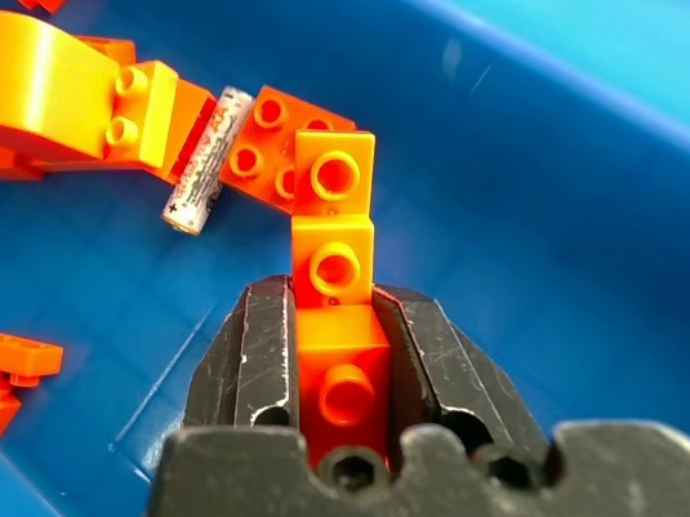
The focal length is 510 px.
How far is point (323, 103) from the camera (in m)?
0.160
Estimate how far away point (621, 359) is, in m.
0.134
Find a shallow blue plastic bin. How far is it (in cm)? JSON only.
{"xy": [544, 182], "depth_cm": 14.1}
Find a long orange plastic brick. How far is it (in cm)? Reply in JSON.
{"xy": [257, 169], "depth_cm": 14.2}
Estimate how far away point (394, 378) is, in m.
0.087
